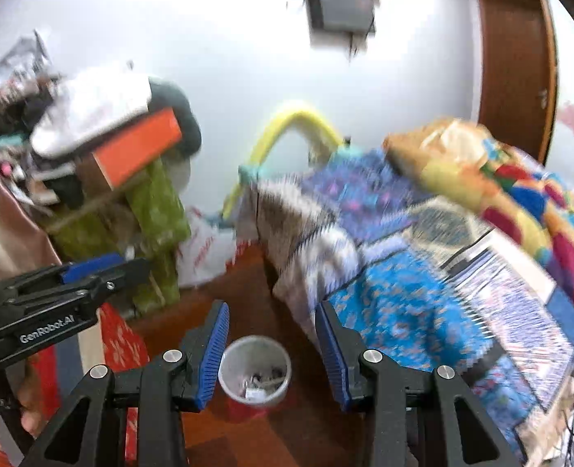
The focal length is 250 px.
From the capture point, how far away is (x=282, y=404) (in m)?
0.63

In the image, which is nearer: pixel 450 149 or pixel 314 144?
pixel 450 149

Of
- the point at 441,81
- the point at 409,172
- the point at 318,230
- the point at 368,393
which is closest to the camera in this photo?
the point at 368,393

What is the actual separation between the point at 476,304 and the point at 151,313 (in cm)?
107.4

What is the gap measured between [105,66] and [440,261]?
123.6cm

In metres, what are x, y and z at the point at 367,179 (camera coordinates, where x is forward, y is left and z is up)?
(0.641, -0.214, 0.145)

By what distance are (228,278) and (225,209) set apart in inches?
16.00

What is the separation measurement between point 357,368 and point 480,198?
0.67 m

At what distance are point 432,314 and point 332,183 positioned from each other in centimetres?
36.8

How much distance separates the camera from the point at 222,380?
52.9 cm

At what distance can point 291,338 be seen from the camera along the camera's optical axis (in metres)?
0.81

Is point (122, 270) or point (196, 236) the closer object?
point (122, 270)

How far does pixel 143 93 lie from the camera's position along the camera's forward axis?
1.773 feet

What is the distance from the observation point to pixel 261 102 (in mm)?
1083

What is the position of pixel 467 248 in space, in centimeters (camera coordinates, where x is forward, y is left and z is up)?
(42.5, -37.6, -2.6)

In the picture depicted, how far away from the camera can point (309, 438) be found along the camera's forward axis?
1.766 ft

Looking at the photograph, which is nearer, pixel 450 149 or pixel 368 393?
pixel 368 393

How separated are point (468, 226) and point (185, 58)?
1.14 meters

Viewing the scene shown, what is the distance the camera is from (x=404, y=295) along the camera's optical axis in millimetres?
375

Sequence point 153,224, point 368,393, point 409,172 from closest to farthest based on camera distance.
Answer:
point 368,393
point 153,224
point 409,172

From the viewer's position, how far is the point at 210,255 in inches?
39.25

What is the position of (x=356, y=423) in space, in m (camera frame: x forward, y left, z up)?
(0.560, -0.216, -0.543)

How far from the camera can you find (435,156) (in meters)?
0.67
